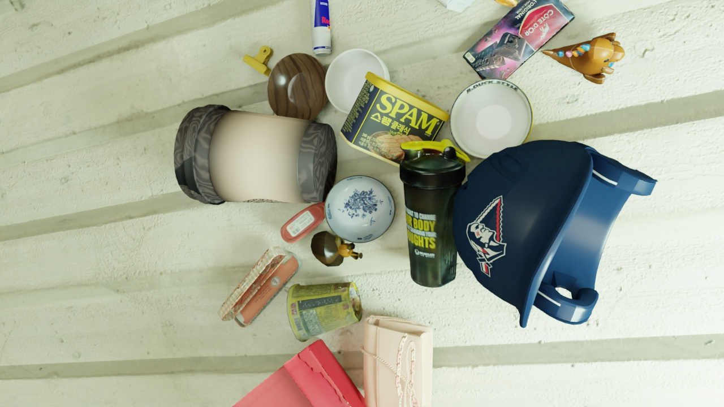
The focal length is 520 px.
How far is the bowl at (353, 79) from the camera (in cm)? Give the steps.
Endpoints: (329, 101), (381, 59)
Real size ≈ 10.9 cm
Size in pixels = √((381 - 329)² + (101 - 59)²) = 67 px
Distance from the camera = focal length · real size / size in pixels = 520 · 10.9 / 67 = 84.6 cm
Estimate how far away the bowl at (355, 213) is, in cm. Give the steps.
Endpoints: (324, 209), (395, 209)
Real size ≈ 11.7 cm
Size in pixels = 395 - 324 = 71 px
Distance from the camera = focal length · real size / size in pixels = 520 · 11.7 / 71 = 85.7 cm
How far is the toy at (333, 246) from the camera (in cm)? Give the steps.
Endpoints: (313, 236), (361, 258)
Real size ≈ 9.0 cm
Size in pixels = √((361 - 313)² + (258 - 236)²) = 53 px
Distance from the camera = focal length · real size / size in pixels = 520 · 9.0 / 53 = 88.3 cm
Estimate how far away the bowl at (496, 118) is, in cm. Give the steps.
Endpoints: (449, 118), (533, 118)
Real size ≈ 12.4 cm
Size in pixels = 533 - 449 = 84 px
Distance from the camera = focal length · real size / size in pixels = 520 · 12.4 / 84 = 76.8 cm
